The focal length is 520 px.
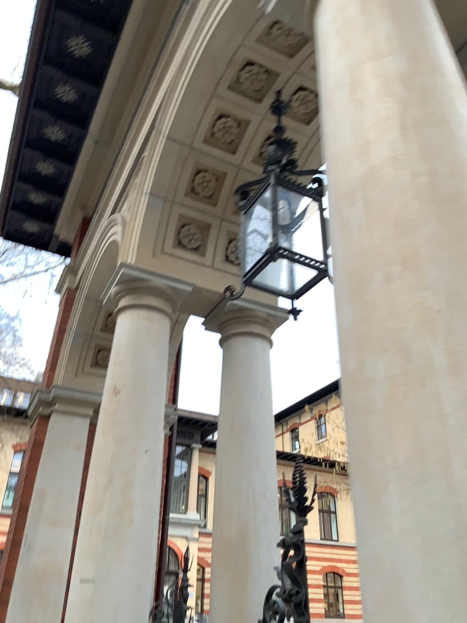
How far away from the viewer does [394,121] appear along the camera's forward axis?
1.11 meters

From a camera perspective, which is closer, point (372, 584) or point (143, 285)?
point (372, 584)

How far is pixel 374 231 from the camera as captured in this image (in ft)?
3.28

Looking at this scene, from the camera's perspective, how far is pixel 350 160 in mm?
1152

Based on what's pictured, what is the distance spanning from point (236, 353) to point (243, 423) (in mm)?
468

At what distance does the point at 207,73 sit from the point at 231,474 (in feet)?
7.75

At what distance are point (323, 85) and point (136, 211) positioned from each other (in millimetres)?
2181

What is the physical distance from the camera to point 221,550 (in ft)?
9.11

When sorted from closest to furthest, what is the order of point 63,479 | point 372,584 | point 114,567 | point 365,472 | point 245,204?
point 372,584
point 365,472
point 114,567
point 245,204
point 63,479

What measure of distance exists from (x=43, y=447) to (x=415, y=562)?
4496 millimetres

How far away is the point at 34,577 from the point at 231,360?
254cm

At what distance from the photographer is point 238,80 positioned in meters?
3.16

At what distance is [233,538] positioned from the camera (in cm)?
277

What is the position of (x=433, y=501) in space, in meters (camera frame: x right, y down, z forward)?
(0.28, 0.27, 0.73)

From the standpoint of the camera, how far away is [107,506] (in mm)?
2557

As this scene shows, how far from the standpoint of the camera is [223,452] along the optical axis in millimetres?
3029

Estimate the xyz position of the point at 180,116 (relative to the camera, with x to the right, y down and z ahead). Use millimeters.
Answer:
(-332, -1192, 3277)

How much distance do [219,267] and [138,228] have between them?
0.59m

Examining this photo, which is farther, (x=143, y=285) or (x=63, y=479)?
(x=63, y=479)

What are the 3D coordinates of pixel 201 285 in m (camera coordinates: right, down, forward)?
(-0.20, -0.13, 3.39)

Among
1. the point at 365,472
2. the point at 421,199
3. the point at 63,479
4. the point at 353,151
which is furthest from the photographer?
the point at 63,479

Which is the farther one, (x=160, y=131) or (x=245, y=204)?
(x=160, y=131)

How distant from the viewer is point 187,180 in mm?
3473
